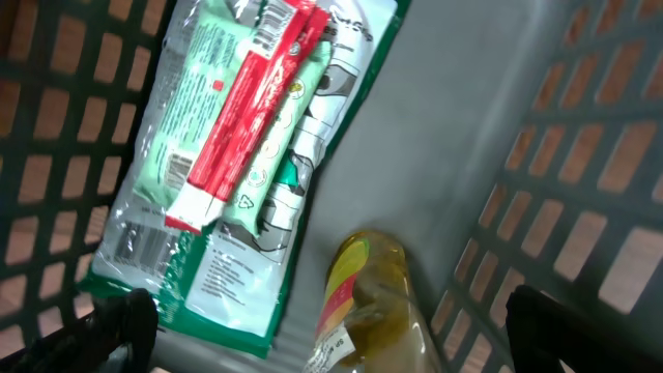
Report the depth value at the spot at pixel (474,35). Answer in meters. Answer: 0.215 m.
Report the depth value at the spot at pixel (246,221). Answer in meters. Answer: 0.214 m.
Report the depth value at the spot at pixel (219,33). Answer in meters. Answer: 0.198 m.
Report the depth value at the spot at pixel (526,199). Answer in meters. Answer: 0.178 m.
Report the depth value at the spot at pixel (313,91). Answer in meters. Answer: 0.210 m.
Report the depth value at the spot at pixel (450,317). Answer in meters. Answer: 0.208 m.
